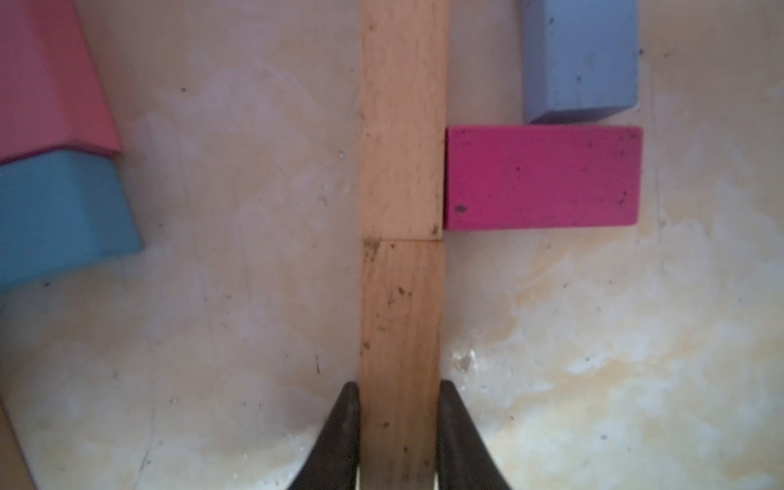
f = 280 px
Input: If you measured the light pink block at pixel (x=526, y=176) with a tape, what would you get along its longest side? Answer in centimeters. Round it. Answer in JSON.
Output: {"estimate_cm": 6}
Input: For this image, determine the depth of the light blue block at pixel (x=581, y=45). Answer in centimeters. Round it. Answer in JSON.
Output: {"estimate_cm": 8}
